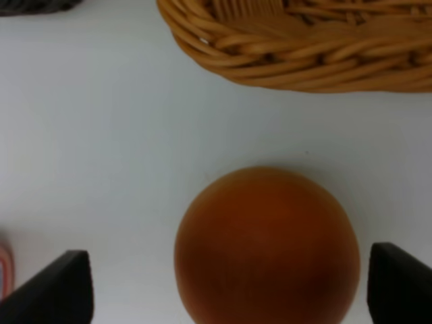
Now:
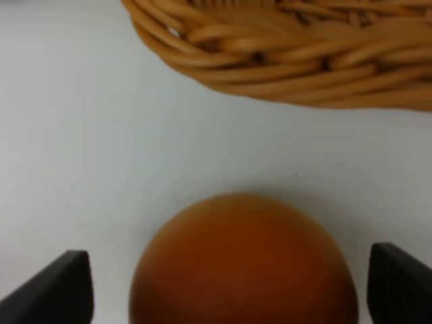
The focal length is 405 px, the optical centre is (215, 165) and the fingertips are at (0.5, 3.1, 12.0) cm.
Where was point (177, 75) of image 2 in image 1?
[207, 73]
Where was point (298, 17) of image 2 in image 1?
[303, 18]
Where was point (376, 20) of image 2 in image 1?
[369, 18]
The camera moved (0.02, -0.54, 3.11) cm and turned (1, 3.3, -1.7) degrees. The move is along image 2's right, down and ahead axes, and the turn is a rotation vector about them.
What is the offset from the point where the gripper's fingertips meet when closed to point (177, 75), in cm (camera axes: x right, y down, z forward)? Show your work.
Match in image 1: (207, 73)
Lens distortion: small
Without the rotation = (207, 73) rotated by (-1, -3.3, 1.7) degrees = (186, 80)
Shift in x = 186 − 177 = 9 px, too small to triangulate
Depth by eye ≈ 16.3 cm
Right of the camera = (x − centre x) × depth ÷ focal length = (177 − 215) × 16.3 ÷ 405 = -1.5 cm
Down from the camera = (y − centre y) × depth ÷ focal length = (75 − 165) × 16.3 ÷ 405 = -3.6 cm
From the fingertips = (right, down, depth) − fingertips = (-1.5, -3.6, 16.3) − (0.5, 3.1, 12.0) = (-2.0, -6.7, 4.3) cm
Between the fingers? no
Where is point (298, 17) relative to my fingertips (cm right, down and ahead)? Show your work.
Match in image 1: (303, 18)
Lens distortion: small
Without the rotation = (303, 18) rotated by (-1, -3.3, 1.7) degrees = (283, 30)
Shift in x = 283 − 298 = -15 px
Pixels from centre = 283 − 215 = 68 px
Depth = (focal length × move right − pixels from centre × move ahead) ÷ shift = (405 × 0.02 − 68 × 3.11) ÷ (-15) = (8.1 − 211.48) ÷ (-15) = -203.38 ÷ (-15) = 13.6 cm
Right of the camera = (x − centre x) × depth ÷ focal length = (298 − 215) × 13.6 ÷ 405 = 2.8 cm
Down from the camera = (y − centre y) × depth ÷ focal length = (17 − 165) × 13.6 ÷ 405 = -5.0 cm
From the fingertips = (right, down, depth) − fingertips = (2.8, -5.0, 13.6) − (0.5, 3.1, 12.0) = (2.3, -8.1, 1.6) cm
Between the fingers? no
